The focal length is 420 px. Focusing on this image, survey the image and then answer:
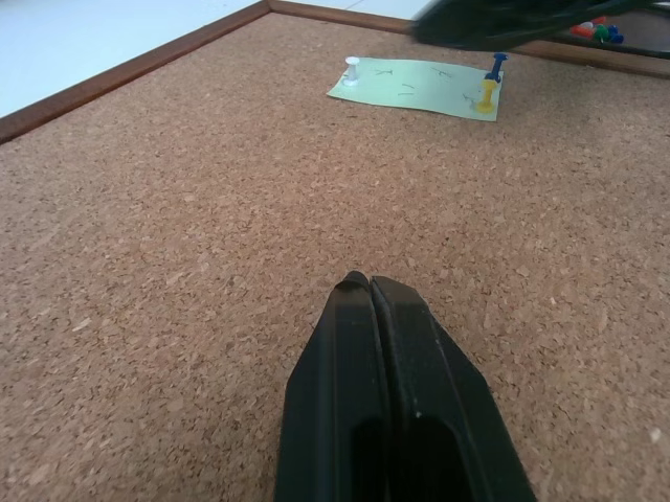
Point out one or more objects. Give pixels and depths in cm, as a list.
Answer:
- green note (421, 86): 19.6 cm

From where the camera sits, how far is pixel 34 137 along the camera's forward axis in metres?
0.174

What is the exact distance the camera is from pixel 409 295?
3.50 inches

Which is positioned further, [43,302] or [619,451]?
[43,302]

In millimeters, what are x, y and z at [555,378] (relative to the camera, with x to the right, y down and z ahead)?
(50, 29, 94)

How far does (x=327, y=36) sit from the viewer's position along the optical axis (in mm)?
247

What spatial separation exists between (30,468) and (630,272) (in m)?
0.153

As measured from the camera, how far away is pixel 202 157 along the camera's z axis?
0.159 meters

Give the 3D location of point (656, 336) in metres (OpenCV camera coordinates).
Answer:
(0.079, 0.020, 0.100)

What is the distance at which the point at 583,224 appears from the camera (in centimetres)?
12.8

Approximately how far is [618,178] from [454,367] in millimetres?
118

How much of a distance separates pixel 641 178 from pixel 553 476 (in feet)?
0.376

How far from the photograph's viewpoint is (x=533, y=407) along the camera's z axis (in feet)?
0.292

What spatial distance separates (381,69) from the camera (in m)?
0.211

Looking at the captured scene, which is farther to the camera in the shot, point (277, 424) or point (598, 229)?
point (598, 229)

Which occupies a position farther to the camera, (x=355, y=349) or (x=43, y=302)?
(x=43, y=302)

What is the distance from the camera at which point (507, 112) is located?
6.96 inches

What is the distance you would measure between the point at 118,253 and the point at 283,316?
0.057 m
